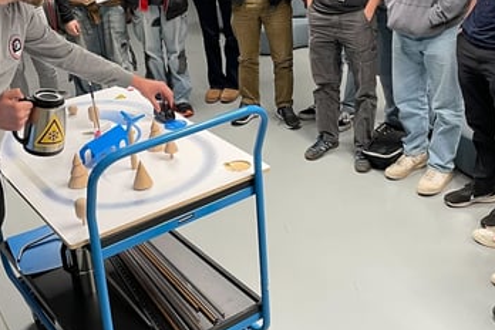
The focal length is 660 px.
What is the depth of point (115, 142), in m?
1.917
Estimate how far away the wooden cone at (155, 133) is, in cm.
207.5
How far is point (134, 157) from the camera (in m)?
1.971
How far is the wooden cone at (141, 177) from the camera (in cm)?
182.4
